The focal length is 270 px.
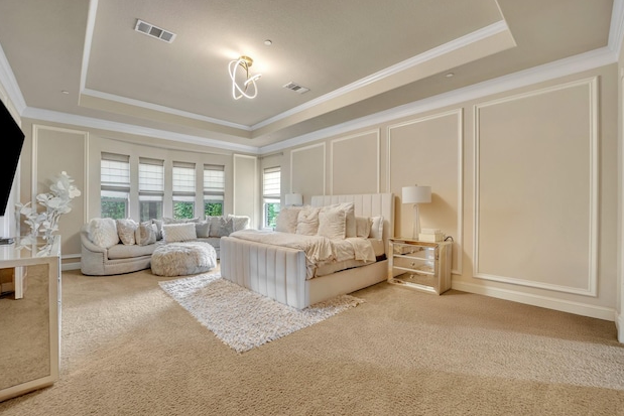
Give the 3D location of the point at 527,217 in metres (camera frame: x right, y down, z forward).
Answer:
(2.42, 0.10, 3.07)

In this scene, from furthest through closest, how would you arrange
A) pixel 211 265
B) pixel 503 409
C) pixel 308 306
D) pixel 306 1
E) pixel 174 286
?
pixel 211 265
pixel 174 286
pixel 308 306
pixel 306 1
pixel 503 409

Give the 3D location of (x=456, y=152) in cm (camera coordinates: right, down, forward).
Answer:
(189, -73, 358)

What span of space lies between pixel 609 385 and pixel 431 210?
2.38 meters

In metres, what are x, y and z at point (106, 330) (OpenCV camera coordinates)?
(-1.79, 1.07, 2.35)

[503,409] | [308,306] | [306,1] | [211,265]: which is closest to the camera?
[503,409]

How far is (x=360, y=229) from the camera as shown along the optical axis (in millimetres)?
4027

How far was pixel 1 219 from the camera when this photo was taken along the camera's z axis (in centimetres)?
312

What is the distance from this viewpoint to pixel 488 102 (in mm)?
3325

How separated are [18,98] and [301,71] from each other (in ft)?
12.5

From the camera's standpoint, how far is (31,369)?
170 cm

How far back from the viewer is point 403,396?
157 cm

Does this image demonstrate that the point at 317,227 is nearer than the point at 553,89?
No

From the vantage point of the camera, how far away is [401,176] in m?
4.13

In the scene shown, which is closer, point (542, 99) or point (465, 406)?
point (465, 406)

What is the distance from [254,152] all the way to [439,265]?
5.20 m

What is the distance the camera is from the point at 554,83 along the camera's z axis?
2.91 m

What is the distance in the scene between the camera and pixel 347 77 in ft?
12.0

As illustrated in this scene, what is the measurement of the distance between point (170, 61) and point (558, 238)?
4759 mm

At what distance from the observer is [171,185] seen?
579 centimetres

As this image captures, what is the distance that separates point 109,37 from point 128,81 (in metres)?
1.09

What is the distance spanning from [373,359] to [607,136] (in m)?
3.06
